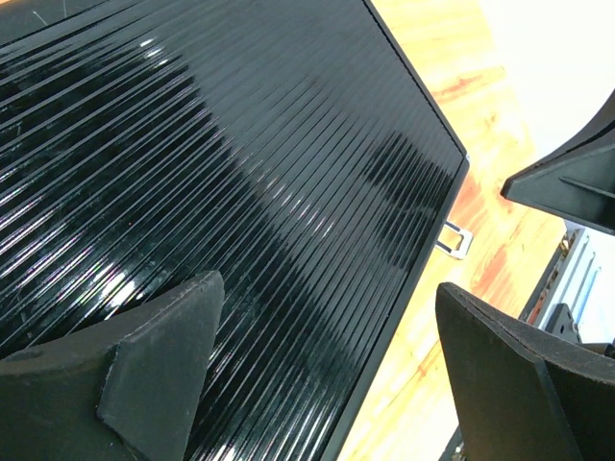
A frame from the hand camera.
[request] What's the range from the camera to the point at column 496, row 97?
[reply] 51.8 cm.
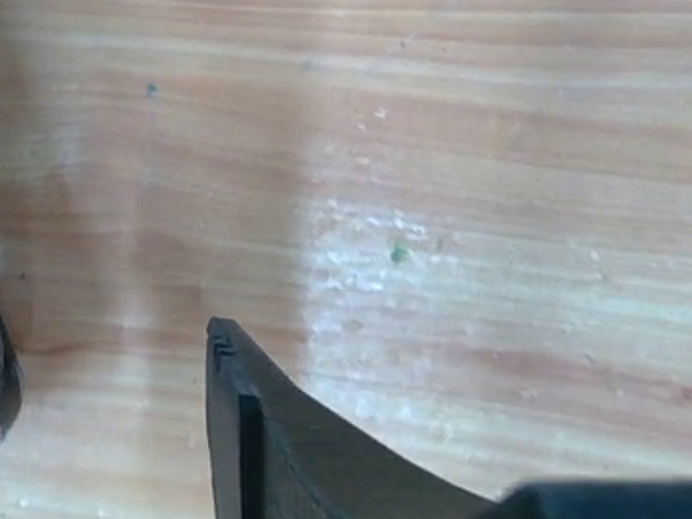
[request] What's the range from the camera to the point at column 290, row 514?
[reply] 7.0 cm.
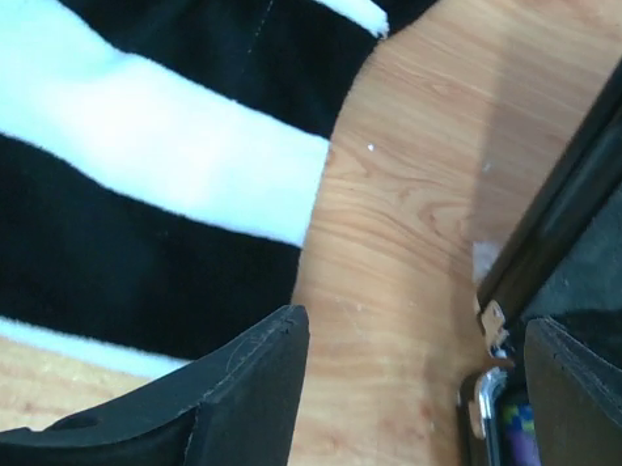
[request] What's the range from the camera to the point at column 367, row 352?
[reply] 25.0 cm.
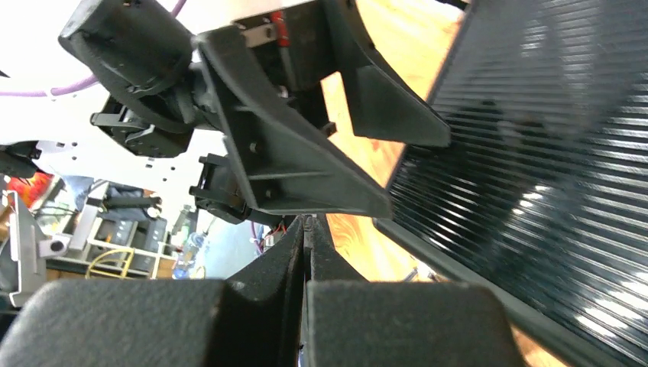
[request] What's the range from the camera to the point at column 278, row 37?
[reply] 20.0 cm.
